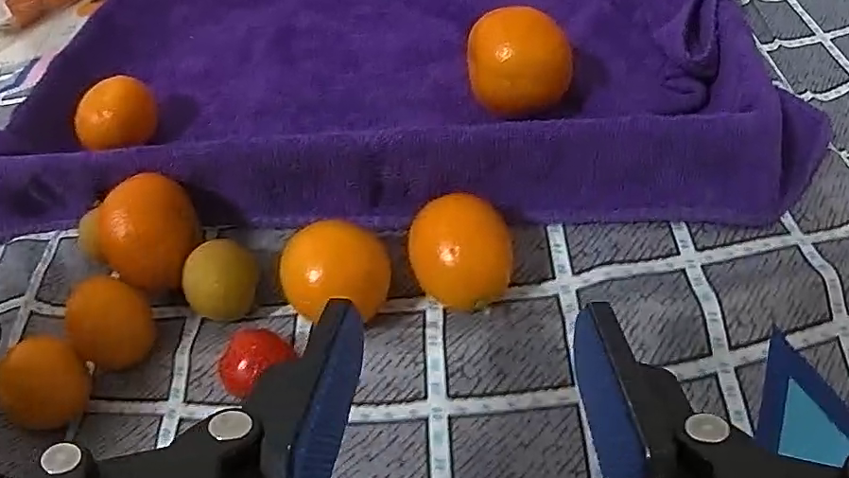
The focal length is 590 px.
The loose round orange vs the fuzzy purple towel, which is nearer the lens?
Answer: The loose round orange
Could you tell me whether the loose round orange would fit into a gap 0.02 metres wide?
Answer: No
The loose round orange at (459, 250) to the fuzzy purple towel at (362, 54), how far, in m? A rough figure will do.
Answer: 0.14 metres
